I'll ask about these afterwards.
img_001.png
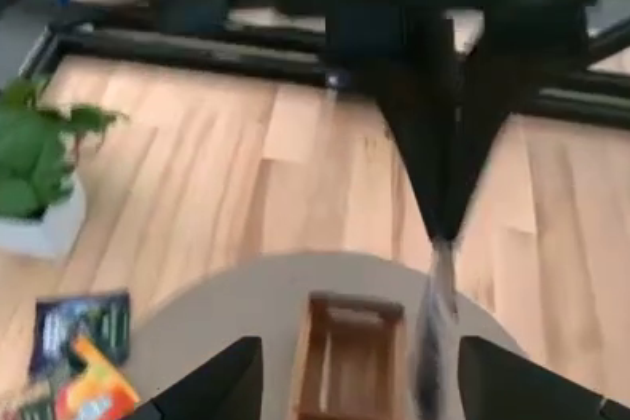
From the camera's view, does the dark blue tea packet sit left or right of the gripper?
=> left
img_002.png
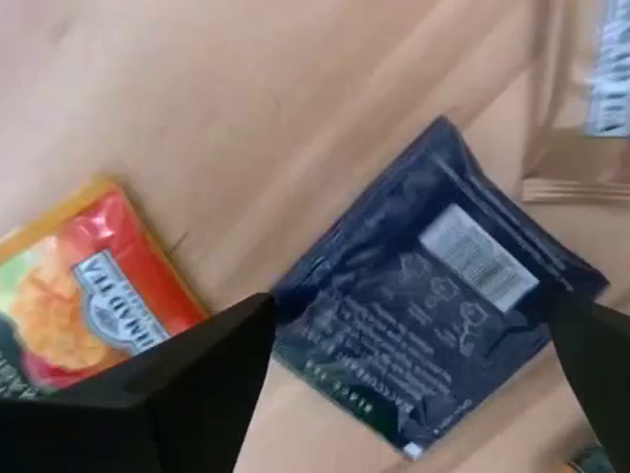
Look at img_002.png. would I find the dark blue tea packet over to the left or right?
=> right
